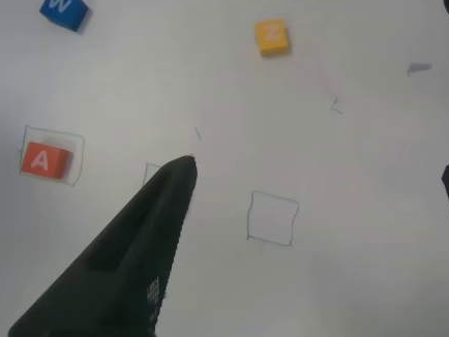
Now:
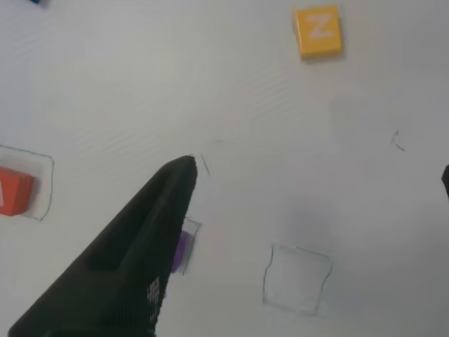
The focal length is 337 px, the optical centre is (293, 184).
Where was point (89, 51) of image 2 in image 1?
[112, 60]
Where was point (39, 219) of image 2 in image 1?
[72, 185]
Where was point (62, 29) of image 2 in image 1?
[93, 47]
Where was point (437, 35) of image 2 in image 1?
[354, 36]
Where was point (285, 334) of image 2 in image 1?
[267, 264]
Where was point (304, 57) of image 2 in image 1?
[263, 55]
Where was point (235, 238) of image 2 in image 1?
[222, 188]
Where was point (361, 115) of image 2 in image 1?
[308, 92]
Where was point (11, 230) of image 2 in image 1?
[50, 193]
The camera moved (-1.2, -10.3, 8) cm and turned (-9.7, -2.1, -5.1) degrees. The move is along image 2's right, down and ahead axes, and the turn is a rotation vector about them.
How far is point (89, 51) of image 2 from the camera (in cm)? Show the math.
In image 1: (112, 60)
Lens distortion: small
Corrected for the turn = (112, 60) rotated by (9.7, 2.1, 5.1) degrees = (128, -23)
Disparity in y = -23 − 51 = -74 px
Pixels from centre = -23 − 184 = -207 px
Depth = (focal length × move down − pixels from centre × move ahead) / disparity = (337 × (-10.3) − (-207) × 8) / (-74) = (-3471.1 − (-1656)) / (-74) = -1815.1 / (-74) = 24.5 cm
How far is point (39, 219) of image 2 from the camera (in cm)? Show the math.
In image 1: (72, 185)
Lens distortion: small
Corrected for the turn = (72, 185) rotated by (9.7, 2.1, 5.1) degrees = (89, 109)
Disparity in y = 109 − 219 = -110 px
Pixels from centre = 109 − 184 = -75 px
Depth = (focal length × move down − pixels from centre × move ahead) / disparity = (337 × (-10.3) − (-75) × 8) / (-110) = (-3471.1 − (-600)) / (-110) = -2871.1 / (-110) = 26.1 cm
